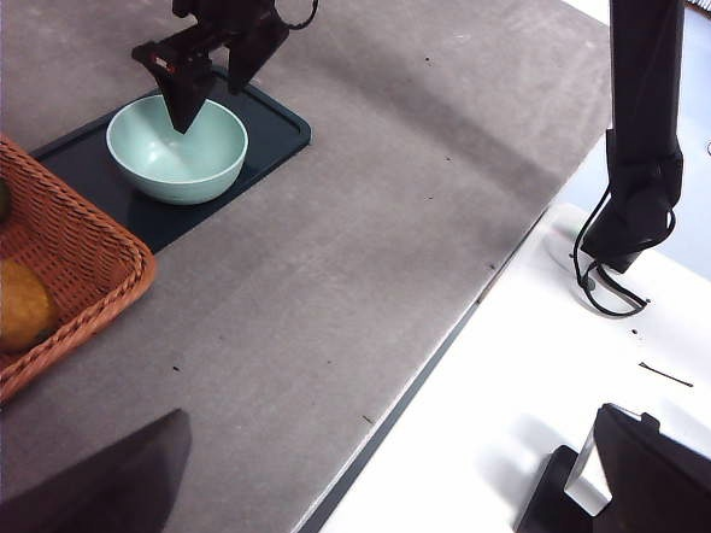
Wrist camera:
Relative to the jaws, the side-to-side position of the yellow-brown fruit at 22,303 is 0.262 metres to the left.
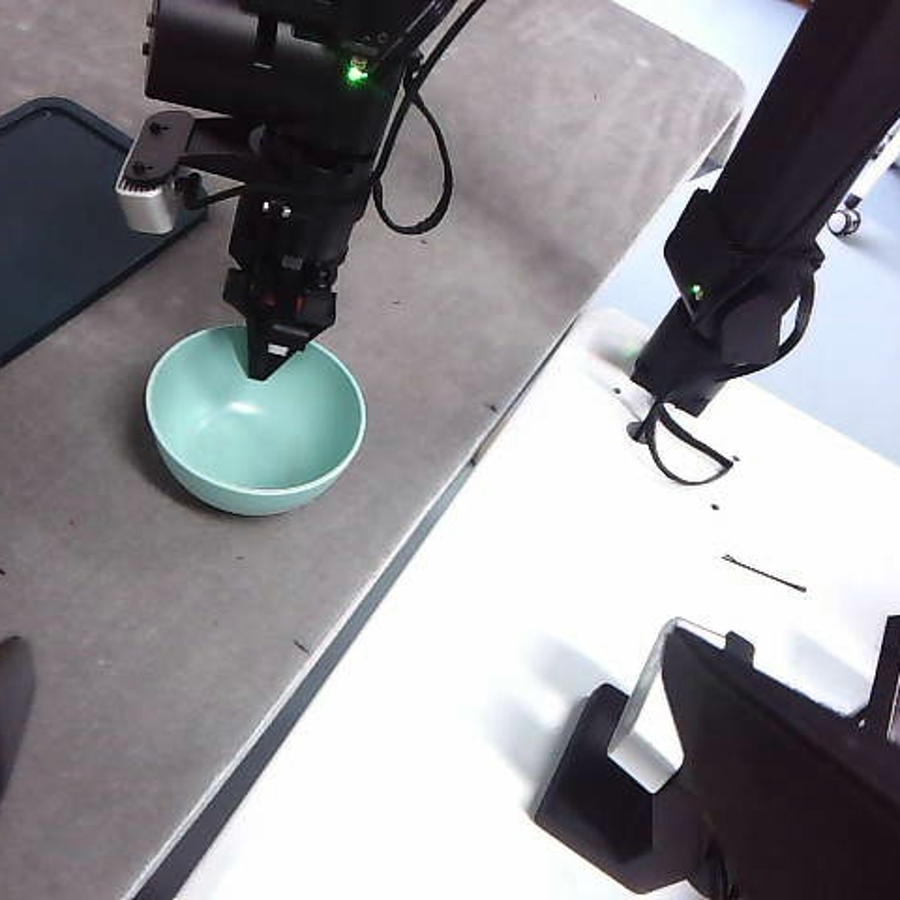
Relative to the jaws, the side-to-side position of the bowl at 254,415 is 0.061 metres to the left.
